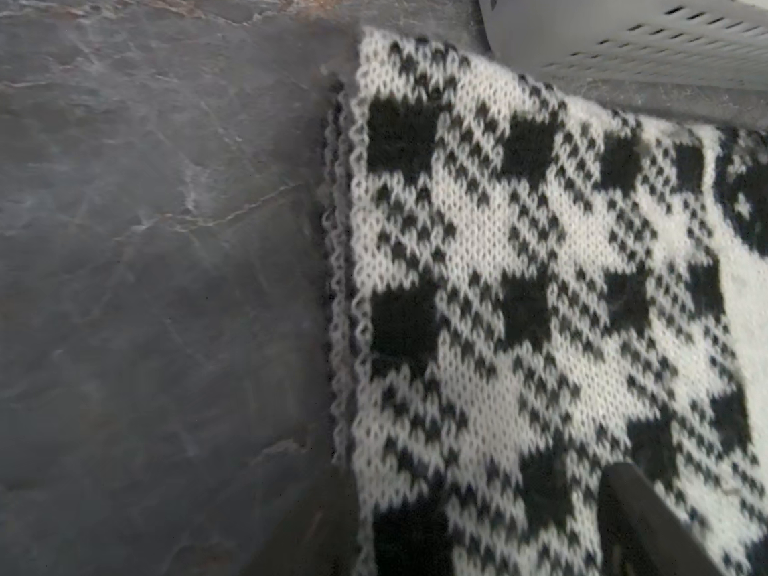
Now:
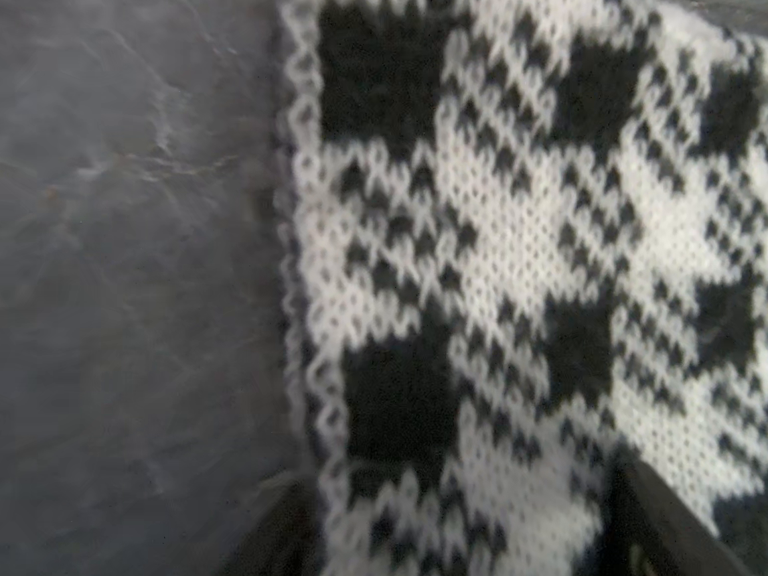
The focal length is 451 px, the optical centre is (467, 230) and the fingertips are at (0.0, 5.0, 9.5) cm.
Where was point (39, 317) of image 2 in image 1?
[106, 329]
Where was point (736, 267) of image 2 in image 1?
[632, 263]
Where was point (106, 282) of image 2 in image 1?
[150, 305]
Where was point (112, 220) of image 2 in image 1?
[156, 261]
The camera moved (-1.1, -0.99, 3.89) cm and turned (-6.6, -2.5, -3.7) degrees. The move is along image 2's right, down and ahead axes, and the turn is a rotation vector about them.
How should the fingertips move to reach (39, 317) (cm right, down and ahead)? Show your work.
In image 1: (106, 329)
Lens distortion: small
Corrected for the turn = (106, 329) rotated by (6.6, 2.5, 3.7) degrees = (139, 252)
Shift in x = 139 − 39 = 100 px
Pixels from centre = 139 − 467 = -328 px
Depth = (focal length × move right − pixels from centre × move ahead) ÷ shift = (451 × (-1.1) − (-328) × 3.89) ÷ 100 = (-496.1 − (-1275.92)) ÷ 100 = 779.82 ÷ 100 = 7.8 cm
Right of the camera = (x − centre x) × depth ÷ focal length = (39 − 467) × 7.8 ÷ 451 = -7.4 cm
Down from the camera = (y − centre y) × depth ÷ focal length = (317 − 230) × 7.8 ÷ 451 = 1.5 cm
Offset = (right, down, depth) − fingertips = (-7.4, 1.5, 7.8) − (0.0, 5.0, 9.5) = (-7.4, -3.5, -1.7) cm
Between the fingers? no
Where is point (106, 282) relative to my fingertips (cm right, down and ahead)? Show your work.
In image 1: (150, 305)
Lens distortion: small
Corrected for the turn = (150, 305) rotated by (6.6, 2.5, 3.7) degrees = (179, 232)
Shift in x = 179 − 106 = 73 px
Pixels from centre = 179 − 467 = -288 px
Depth = (focal length × move right − pixels from centre × move ahead) ÷ shift = (451 × (-1.1) − (-288) × 3.89) ÷ 73 = (-496.1 − (-1120.32)) ÷ 73 = 624.22 ÷ 73 = 8.6 cm
Right of the camera = (x − centre x) × depth ÷ focal length = (106 − 467) × 8.6 ÷ 451 = -6.9 cm
Down from the camera = (y − centre y) × depth ÷ focal length = (282 − 230) × 8.6 ÷ 451 = 1.0 cm
Offset = (right, down, depth) − fingertips = (-6.9, 1.0, 8.6) − (0.0, 5.0, 9.5) = (-6.9, -4.0, -0.9) cm
Between the fingers? no
